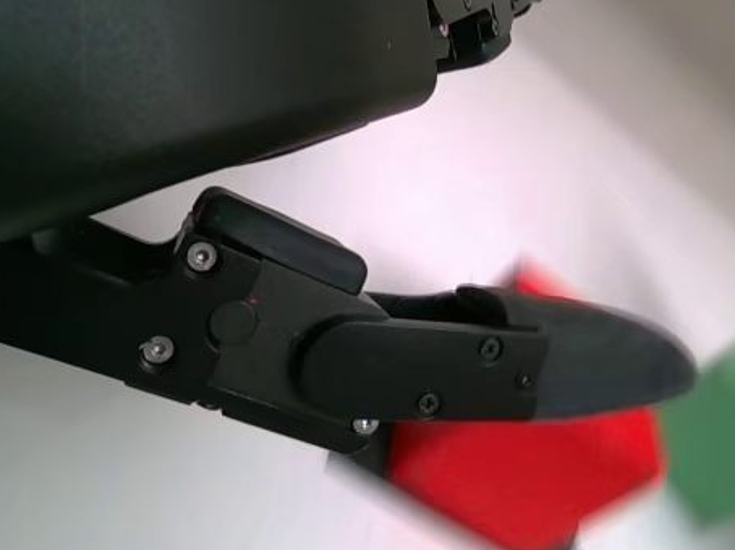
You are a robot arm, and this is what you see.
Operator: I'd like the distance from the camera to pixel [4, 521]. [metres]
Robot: Approximately 0.11 metres
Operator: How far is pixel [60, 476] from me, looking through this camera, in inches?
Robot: Approximately 5 inches
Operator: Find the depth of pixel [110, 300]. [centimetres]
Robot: Approximately 7 centimetres
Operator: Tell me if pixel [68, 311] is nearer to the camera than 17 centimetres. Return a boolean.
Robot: True
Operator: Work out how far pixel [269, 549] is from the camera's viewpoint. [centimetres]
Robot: Approximately 14 centimetres
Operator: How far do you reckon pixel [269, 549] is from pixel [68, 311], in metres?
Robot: Approximately 0.09 metres
